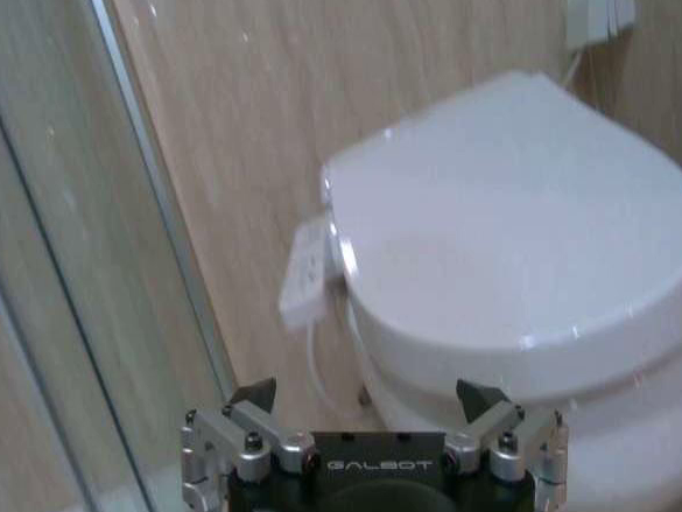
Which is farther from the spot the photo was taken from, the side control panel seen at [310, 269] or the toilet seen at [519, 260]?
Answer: side control panel
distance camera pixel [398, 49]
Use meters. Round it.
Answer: 0.92
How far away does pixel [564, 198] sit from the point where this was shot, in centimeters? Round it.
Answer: 40
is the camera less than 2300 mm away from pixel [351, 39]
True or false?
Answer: true
